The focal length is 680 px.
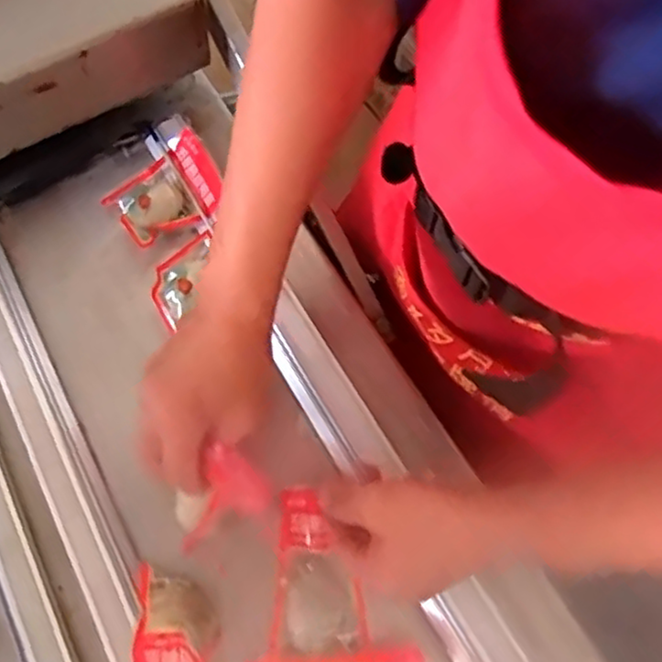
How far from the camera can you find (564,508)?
407mm

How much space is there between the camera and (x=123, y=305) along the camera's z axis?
63.3 cm

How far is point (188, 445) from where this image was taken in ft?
1.451

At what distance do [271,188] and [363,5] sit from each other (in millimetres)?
122

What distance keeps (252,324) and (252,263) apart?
0.129ft

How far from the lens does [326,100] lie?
0.409 metres

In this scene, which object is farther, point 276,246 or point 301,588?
point 301,588

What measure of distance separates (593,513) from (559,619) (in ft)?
0.742

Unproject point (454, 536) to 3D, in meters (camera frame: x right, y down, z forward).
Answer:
(0.064, 0.110, 0.420)

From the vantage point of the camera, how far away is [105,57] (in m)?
0.572

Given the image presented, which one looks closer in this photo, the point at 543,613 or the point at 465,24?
the point at 465,24

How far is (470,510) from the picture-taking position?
424 mm

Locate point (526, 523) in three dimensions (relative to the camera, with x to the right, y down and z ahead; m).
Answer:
(0.099, 0.098, 0.407)

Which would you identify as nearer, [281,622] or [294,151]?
[294,151]

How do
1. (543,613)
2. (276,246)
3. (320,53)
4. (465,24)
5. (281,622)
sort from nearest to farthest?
1. (465,24)
2. (320,53)
3. (276,246)
4. (281,622)
5. (543,613)

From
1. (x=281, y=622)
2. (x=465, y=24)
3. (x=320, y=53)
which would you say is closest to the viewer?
(x=465, y=24)

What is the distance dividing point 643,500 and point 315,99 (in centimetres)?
27.5

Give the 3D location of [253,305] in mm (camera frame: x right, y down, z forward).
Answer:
(-52, -18, 438)

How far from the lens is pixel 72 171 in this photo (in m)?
0.672

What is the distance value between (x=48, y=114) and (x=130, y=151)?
114 mm

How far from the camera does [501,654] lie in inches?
22.09

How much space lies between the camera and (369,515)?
467mm

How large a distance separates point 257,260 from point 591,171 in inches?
9.37
